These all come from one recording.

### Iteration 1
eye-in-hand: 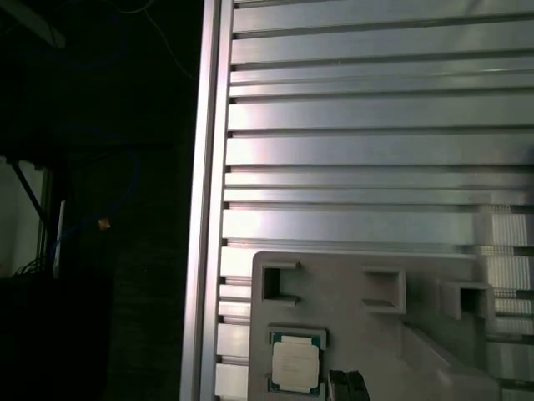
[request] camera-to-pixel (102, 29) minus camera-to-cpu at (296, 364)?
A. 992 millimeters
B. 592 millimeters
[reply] A.

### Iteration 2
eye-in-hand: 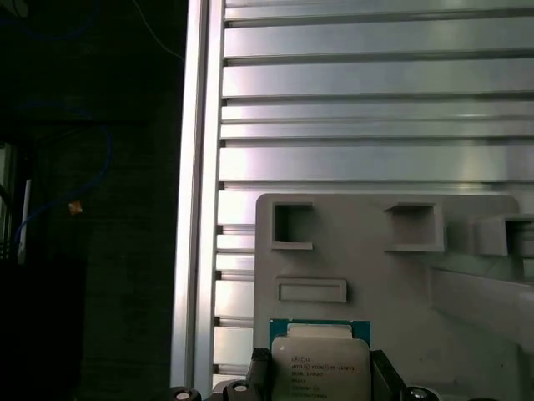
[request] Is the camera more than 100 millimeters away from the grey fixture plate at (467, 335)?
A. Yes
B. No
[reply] A.
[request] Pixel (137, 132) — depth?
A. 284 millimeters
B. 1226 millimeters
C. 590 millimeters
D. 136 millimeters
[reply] B.
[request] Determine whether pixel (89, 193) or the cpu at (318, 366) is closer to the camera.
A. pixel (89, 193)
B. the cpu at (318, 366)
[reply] B.
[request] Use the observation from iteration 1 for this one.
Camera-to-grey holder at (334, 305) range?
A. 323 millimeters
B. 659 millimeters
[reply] A.

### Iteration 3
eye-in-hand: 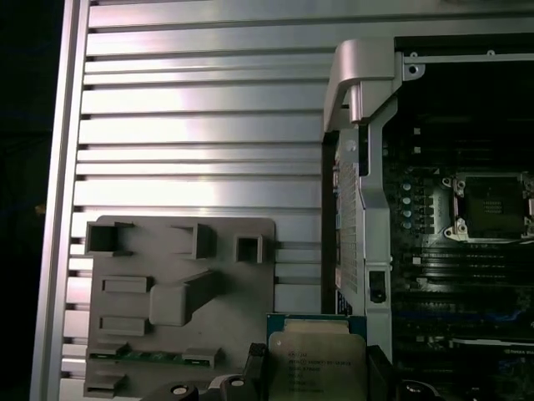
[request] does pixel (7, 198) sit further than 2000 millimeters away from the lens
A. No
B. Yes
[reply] A.
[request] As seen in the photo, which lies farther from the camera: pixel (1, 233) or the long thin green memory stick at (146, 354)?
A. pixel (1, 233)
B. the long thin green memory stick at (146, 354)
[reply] A.
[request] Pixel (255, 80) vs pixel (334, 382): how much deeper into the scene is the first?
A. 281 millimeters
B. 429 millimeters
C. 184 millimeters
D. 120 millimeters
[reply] A.
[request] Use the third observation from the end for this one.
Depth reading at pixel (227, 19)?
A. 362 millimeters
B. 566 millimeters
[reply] A.
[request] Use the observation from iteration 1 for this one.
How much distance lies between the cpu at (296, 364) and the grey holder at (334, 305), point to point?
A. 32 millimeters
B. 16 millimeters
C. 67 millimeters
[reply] C.
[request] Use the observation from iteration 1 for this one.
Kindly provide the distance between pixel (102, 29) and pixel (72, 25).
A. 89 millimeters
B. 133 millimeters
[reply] B.
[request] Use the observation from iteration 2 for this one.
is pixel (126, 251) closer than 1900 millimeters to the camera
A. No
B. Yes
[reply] B.
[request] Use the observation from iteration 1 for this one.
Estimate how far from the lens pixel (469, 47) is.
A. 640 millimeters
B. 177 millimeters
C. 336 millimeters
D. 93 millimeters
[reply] C.
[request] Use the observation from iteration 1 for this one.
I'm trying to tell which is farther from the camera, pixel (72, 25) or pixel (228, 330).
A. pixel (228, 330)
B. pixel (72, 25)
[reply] B.
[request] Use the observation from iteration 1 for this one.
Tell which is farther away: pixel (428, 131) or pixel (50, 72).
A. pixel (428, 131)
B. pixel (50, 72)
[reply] B.
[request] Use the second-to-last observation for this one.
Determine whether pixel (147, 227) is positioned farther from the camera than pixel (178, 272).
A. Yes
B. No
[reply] A.
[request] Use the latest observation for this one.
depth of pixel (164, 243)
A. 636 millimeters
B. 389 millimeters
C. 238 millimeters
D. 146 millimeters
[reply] B.
